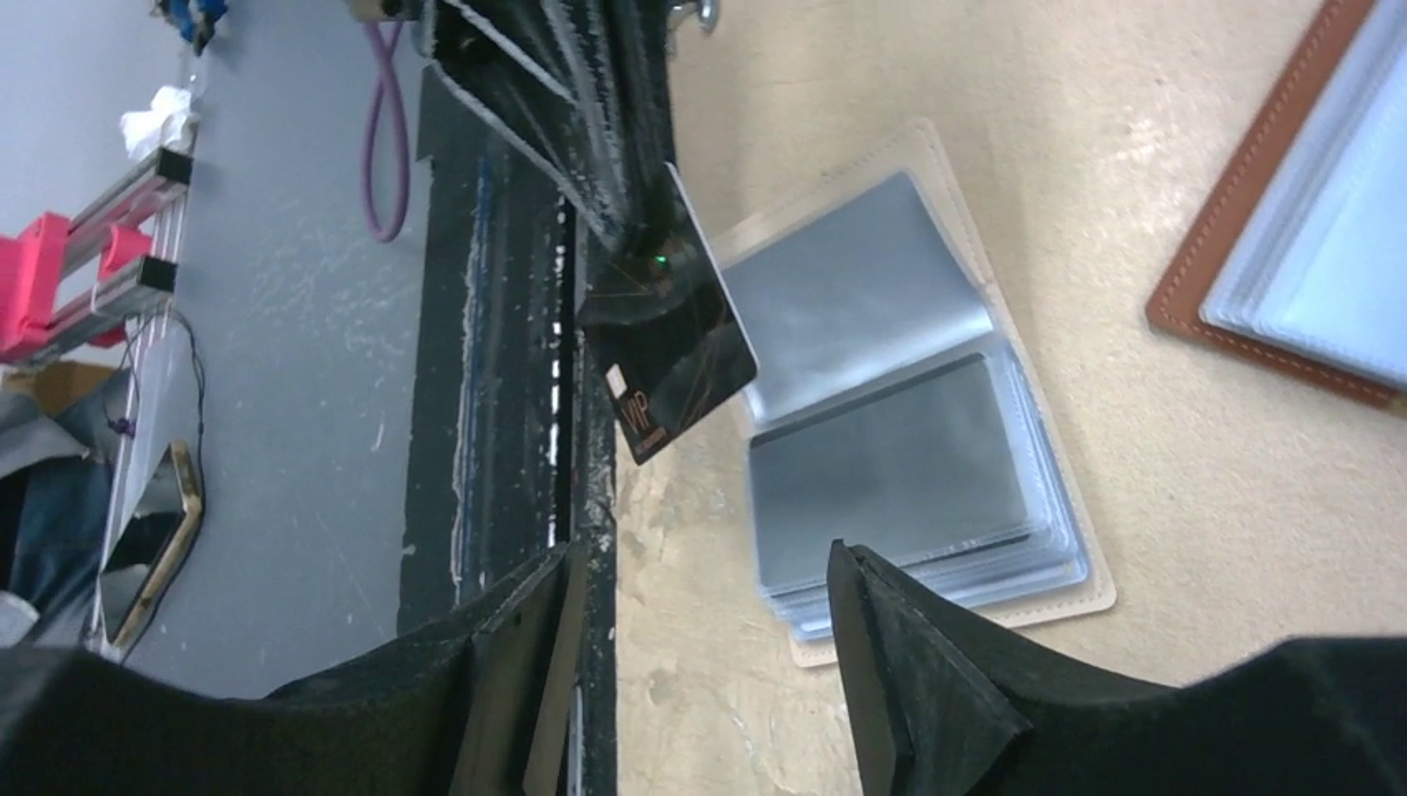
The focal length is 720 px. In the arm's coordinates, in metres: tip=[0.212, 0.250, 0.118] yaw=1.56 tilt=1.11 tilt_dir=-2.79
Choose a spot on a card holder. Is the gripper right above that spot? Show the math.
Card holder: pixel (906, 451)
Going straight down, the gripper lands at: (897, 587)
Gap right in the picture ≈ 0.015 m
Gap up in the picture ≈ 0.040 m
Picture right, in the arm's axes = (cos(yaw), sin(yaw)) = (cos(1.56), sin(1.56)) = (0.011, 1.000)
Picture up, in the arm's axes = (-sin(yaw), cos(yaw)) = (-1.000, 0.011)
Move = gap right × picture right + gap up × picture up = 0.015 × (0.011, 1.000) + 0.040 × (-1.000, 0.011) = (-0.040, 0.015) m
Target = tip + move = (0.212, 0.250) + (-0.040, 0.015) = (0.172, 0.265) m
Distance to move = √((-0.040)² + 0.015²) = 0.043 m
Lined up (within 0.02 m)? 0.043 ≥ 0.02, so no
